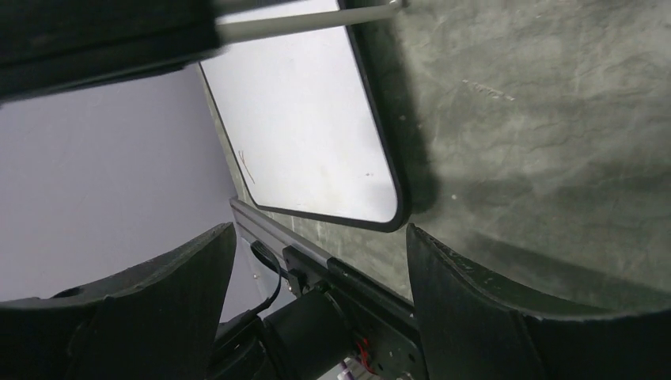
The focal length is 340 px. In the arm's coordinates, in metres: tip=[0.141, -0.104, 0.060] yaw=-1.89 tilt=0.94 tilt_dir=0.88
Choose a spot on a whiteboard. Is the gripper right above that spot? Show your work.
Whiteboard: at (287, 89)
Where the gripper would land: (392, 197)
Gap right in the image ≈ -0.117 m
Gap up in the image ≈ 0.023 m
Image right, in the arm's axes = (cos(yaw), sin(yaw)) = (cos(-1.89), sin(-1.89)) = (-0.314, -0.949)
Image up, in the arm's axes = (-sin(yaw), cos(yaw)) = (0.949, -0.314)
Move = gap right × image right + gap up × image up = -0.117 × (-0.314, -0.949) + 0.023 × (0.949, -0.314) = (0.059, 0.104) m
New position = tip + move = (0.141, -0.104) + (0.059, 0.104) = (0.200, 0.000) m
Distance to move = √(0.059² + 0.104²) = 0.120 m
Lined up (within 0.02 m)? 0.120 ≥ 0.02, so no
